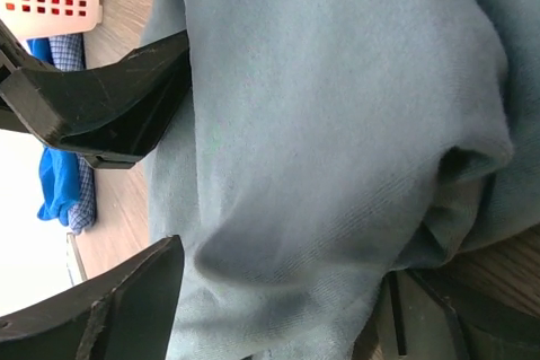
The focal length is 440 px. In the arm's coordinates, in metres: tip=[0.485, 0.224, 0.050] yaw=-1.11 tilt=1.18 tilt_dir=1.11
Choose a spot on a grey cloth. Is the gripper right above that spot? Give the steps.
Grey cloth: pixel (414, 91)
Going straight down, the gripper lands at: (276, 249)
Gap right in the picture ≈ 0.065 m
Gap up in the picture ≈ 0.041 m
Picture right, in the arm's axes = (cos(yaw), sin(yaw)) = (cos(-1.11), sin(-1.11)) = (0.445, -0.896)
Picture up, in the arm's axes = (-sin(yaw), cos(yaw)) = (0.896, 0.445)
Move = gap right × picture right + gap up × picture up = 0.065 × (0.445, -0.896) + 0.041 × (0.896, 0.445) = (0.066, -0.040) m
Goal = tip + move = (0.485, 0.224) + (0.066, -0.040) = (0.551, 0.184) m
Distance to move = √(0.066² + (-0.040)²) = 0.077 m
Lined up (within 0.02 m)? 0.077 ≥ 0.02, so no
